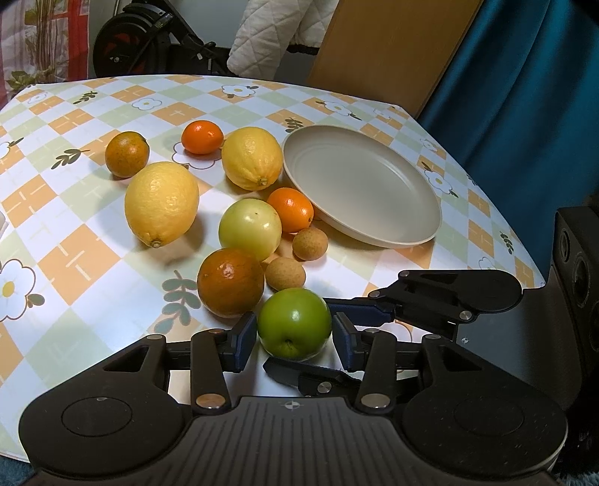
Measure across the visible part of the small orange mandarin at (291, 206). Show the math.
True span ≈ 3.9 cm
Opposite edges: (281, 187), (303, 228)
Span in pixels = √((303 − 281)² + (228 − 187)²) = 47 px
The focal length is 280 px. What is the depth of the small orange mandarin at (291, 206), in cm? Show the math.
Depth = focal length × true span / span in pixels = 280 × 3.9 / 47 = 23.2 cm
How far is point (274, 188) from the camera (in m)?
0.275
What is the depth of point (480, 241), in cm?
34.6
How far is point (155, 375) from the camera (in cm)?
7.1
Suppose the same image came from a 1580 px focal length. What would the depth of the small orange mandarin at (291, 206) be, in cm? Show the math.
Depth = focal length × true span / span in pixels = 1580 × 3.9 / 47 = 131.1 cm
